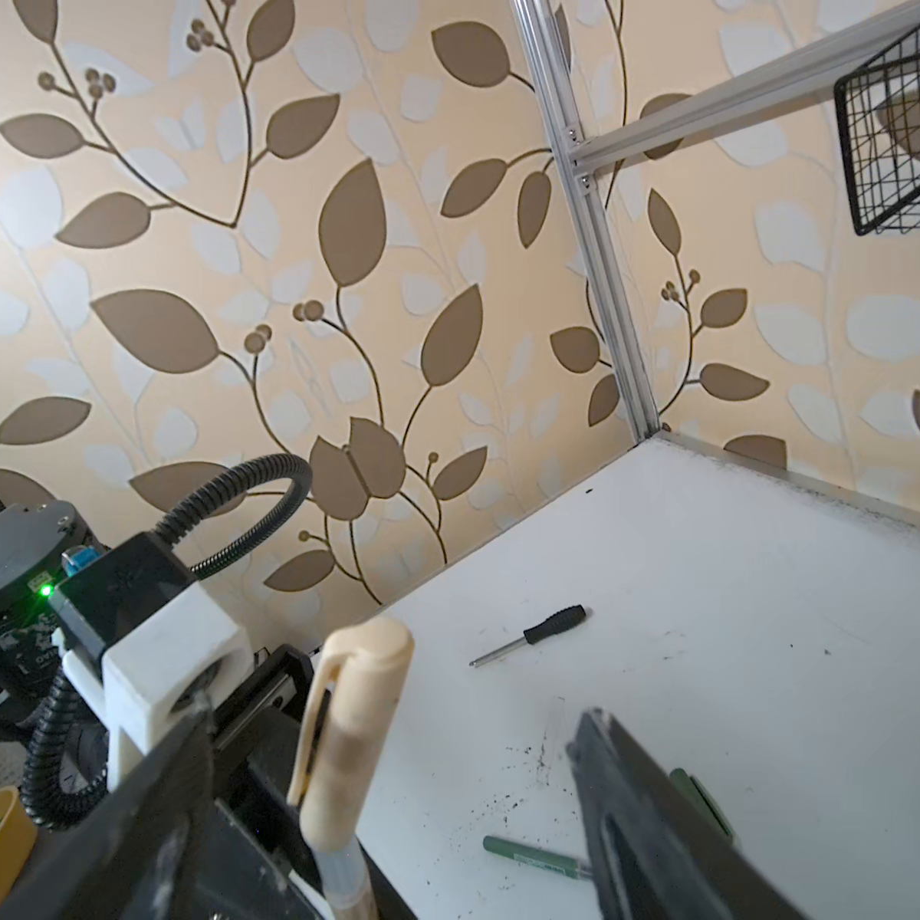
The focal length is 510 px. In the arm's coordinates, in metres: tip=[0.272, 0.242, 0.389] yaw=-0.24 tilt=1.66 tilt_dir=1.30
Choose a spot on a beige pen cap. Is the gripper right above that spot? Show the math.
Beige pen cap: pixel (357, 717)
Spot straight below the gripper: (388, 740)
Offset right in the image ≈ -0.005 m
Offset up in the image ≈ 0.004 m
Image right, in the arm's axes = (cos(yaw), sin(yaw)) = (cos(-0.24), sin(-0.24)) = (0.971, -0.238)
Image up, in the arm's axes = (-sin(yaw), cos(yaw)) = (0.238, 0.971)
Move = offset right * image right + offset up * image up = -0.005 * (0.971, -0.238) + 0.004 * (0.238, 0.971) = (-0.004, 0.005) m
Goal = tip + move = (0.272, 0.242) + (-0.004, 0.005) = (0.268, 0.247) m
Length of the move = sqrt((-0.004)^2 + 0.005^2) = 0.006 m
Lined up (within 0.02 m)? 0.006 < 0.02, so yes
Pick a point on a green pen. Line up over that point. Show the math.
Green pen: pixel (531, 853)
Spot straight below the gripper: (388, 740)
Offset right in the image ≈ -0.036 m, ignoring height (the point only appears right of the landing spot because of the viewpoint)
Offset up in the image ≈ 0.206 m, ignoring height (the point only appears below the landing spot because of the viewpoint)
Image right, in the arm's axes = (cos(yaw), sin(yaw)) = (cos(-0.24), sin(-0.24)) = (0.971, -0.238)
Image up, in the arm's axes = (-sin(yaw), cos(yaw)) = (0.238, 0.971)
Move = offset right * image right + offset up * image up = -0.036 * (0.971, -0.238) + 0.206 * (0.238, 0.971) = (0.014, 0.209) m
Goal = tip + move = (0.272, 0.242) + (0.014, 0.209) = (0.286, 0.451) m
Length of the move = sqrt(0.014^2 + 0.209^2) = 0.209 m
Lined up before moving (within 0.02 m)? 0.209 >= 0.02, so no
